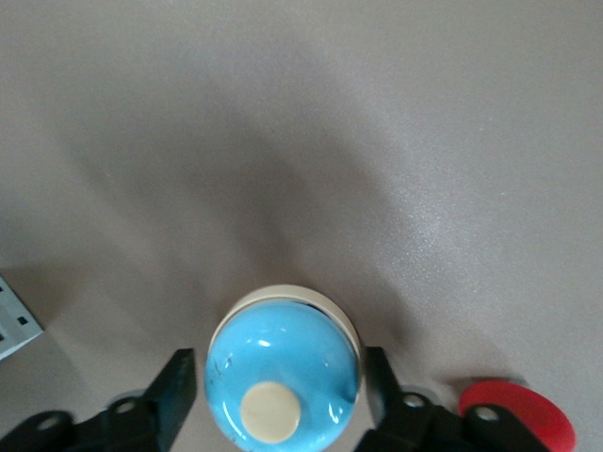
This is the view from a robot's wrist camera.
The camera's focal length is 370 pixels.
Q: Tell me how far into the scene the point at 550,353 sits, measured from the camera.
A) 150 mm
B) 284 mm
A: A)
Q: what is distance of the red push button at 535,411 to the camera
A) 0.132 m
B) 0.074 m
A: A)
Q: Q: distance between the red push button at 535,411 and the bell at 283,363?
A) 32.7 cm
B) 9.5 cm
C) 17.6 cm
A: B)
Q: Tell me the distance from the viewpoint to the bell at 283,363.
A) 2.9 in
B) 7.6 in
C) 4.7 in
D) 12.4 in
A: C)
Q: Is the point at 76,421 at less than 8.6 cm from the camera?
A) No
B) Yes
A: A)
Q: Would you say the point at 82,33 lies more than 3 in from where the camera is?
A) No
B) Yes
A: B)
